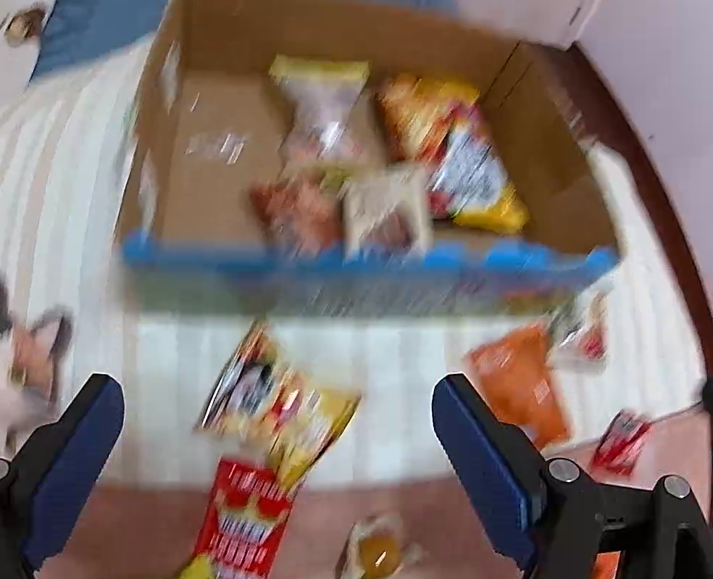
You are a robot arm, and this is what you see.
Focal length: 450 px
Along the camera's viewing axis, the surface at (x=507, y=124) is 392 millimetres out.
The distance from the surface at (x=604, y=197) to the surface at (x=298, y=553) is 333 millimetres.
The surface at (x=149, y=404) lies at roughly 273 millimetres from the camera.
